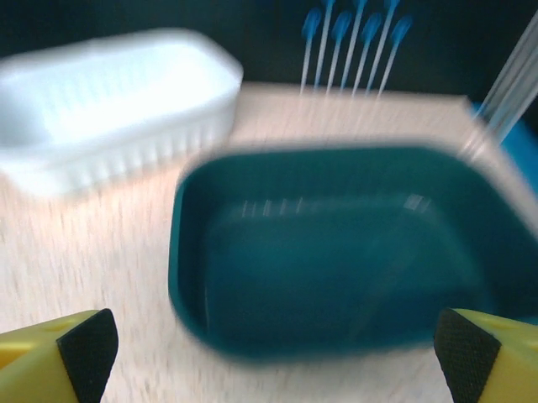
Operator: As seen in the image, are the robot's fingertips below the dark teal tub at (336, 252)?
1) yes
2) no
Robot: 1) yes
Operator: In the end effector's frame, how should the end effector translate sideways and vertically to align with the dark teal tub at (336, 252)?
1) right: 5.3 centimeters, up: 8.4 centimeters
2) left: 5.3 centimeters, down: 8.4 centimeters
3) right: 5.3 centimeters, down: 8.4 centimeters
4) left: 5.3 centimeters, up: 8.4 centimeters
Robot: 3) right: 5.3 centimeters, down: 8.4 centimeters
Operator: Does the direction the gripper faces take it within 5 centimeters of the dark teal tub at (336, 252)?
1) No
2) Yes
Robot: 1) No
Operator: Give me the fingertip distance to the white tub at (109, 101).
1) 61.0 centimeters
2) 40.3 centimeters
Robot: 2) 40.3 centimeters
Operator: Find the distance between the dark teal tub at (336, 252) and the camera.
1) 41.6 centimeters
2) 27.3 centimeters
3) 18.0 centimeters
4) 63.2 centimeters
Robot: 2) 27.3 centimeters
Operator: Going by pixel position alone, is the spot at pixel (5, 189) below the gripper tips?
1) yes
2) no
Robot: 2) no
